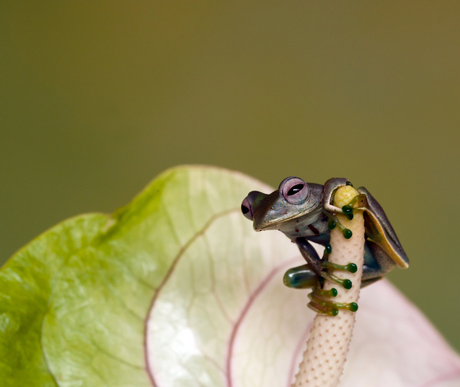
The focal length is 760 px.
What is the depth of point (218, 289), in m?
0.234
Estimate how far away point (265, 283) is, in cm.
24.2
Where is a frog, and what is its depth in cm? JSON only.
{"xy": [317, 226], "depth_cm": 18.4}
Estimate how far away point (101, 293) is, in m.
0.217
